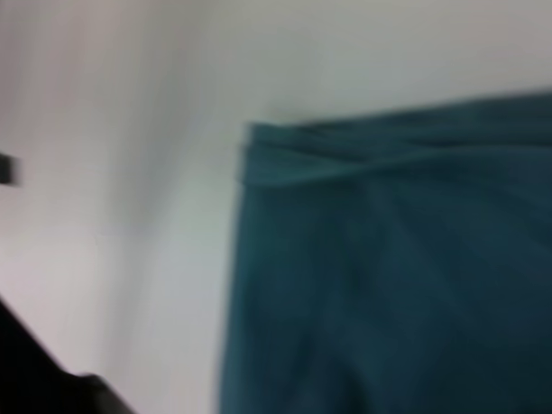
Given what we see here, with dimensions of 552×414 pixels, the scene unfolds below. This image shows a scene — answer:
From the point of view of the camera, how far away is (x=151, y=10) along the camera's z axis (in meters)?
0.485

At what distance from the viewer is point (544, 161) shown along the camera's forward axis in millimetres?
229

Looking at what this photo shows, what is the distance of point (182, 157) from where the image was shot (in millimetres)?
428

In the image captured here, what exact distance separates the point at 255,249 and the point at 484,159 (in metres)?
0.146

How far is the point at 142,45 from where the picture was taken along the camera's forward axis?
0.487 metres

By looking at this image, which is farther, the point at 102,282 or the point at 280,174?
the point at 102,282

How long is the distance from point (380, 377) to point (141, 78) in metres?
0.337

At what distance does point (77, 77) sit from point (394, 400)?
0.456 metres

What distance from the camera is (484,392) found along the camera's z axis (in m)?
0.234

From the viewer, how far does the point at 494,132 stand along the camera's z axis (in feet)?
0.825

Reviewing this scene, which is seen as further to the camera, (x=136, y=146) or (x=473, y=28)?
(x=136, y=146)

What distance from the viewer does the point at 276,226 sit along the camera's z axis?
32.4 cm

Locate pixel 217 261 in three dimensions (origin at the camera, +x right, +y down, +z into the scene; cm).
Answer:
(-4.1, 3.8, 38.5)

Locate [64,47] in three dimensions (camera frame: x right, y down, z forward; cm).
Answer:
(-22.4, -17.0, 59.0)

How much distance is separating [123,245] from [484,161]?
0.323 m

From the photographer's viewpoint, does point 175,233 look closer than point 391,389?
No

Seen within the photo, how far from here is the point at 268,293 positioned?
0.322m
